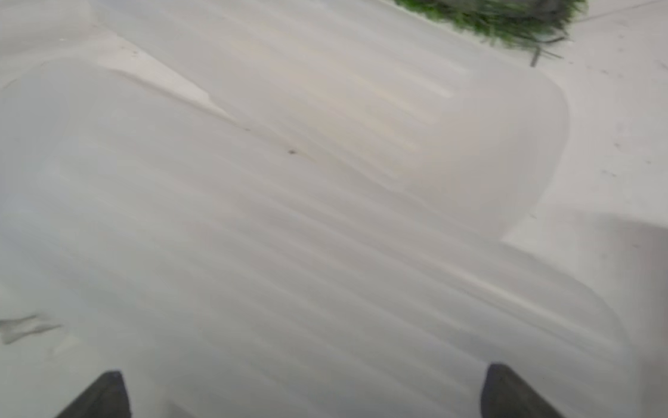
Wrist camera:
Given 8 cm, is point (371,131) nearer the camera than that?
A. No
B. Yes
A
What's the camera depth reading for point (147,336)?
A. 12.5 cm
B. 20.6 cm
A
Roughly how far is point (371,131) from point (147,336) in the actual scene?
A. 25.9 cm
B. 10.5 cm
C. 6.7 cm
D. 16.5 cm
B
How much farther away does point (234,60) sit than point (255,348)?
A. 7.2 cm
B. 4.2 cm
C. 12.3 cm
B
